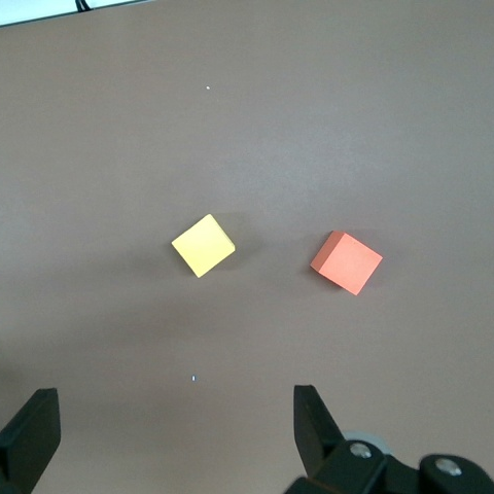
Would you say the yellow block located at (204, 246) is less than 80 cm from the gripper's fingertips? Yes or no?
yes

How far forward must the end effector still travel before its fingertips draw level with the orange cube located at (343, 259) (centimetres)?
~36.2 cm

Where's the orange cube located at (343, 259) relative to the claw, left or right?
right

